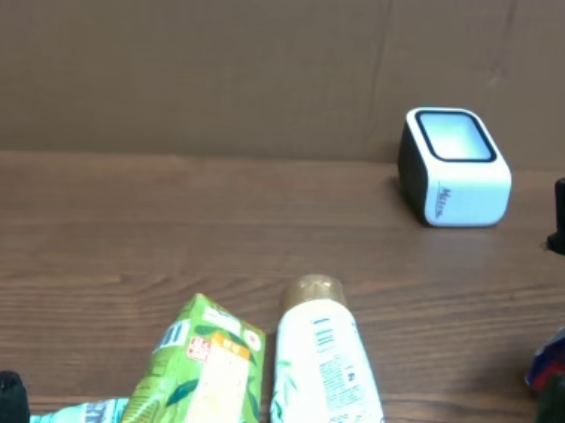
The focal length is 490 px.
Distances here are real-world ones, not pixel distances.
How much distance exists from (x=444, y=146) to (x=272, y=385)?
0.322m

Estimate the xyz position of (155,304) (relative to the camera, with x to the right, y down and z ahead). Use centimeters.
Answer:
(-9.7, 7.1, 36.7)

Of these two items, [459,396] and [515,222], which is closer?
[459,396]

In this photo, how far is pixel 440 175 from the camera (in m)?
0.479

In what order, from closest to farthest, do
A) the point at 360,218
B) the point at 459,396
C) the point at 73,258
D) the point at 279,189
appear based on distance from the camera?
1. the point at 459,396
2. the point at 73,258
3. the point at 360,218
4. the point at 279,189

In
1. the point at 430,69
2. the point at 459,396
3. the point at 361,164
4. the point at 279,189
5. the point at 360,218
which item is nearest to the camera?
the point at 459,396

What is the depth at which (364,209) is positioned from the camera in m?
0.526

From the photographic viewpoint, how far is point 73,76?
0.581 meters

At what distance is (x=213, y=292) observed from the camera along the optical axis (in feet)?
1.261

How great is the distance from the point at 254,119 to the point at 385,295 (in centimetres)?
30.8

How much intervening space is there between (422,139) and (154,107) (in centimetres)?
32.2

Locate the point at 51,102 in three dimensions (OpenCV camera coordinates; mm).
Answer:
(-285, -135, 593)

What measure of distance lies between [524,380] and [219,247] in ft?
0.861

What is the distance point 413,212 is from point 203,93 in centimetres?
28.8

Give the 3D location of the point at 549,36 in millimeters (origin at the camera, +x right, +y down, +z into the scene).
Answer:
(315, -207, 582)

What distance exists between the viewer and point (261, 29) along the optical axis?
564mm

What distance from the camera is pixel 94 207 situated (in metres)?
0.488

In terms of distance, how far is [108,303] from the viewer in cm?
36.4

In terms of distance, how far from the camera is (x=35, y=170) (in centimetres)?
55.5

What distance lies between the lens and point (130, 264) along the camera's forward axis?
409mm

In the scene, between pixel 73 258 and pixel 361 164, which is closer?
pixel 73 258

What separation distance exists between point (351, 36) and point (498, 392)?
16.43 inches
